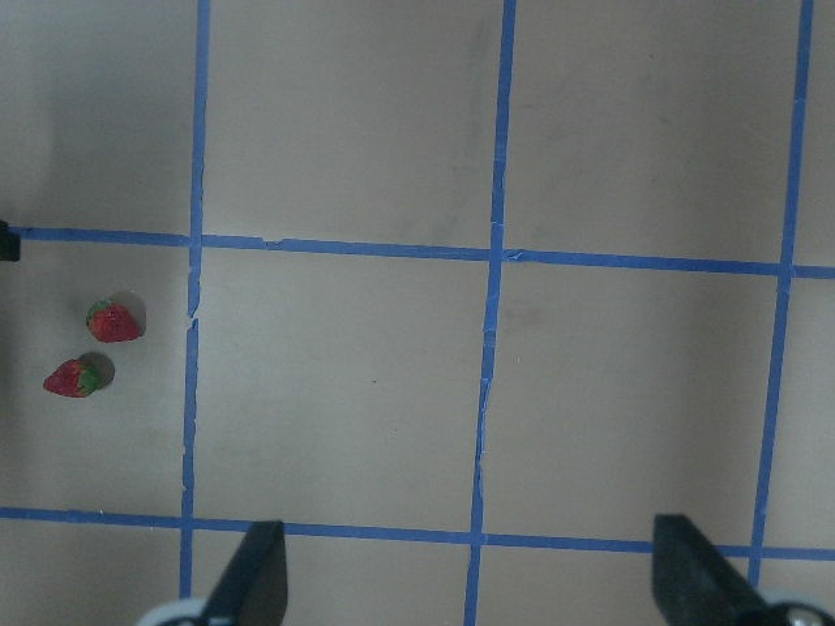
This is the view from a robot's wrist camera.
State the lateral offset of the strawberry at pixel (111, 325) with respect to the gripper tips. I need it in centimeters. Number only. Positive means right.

-25.5

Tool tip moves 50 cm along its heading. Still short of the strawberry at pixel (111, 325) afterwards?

no

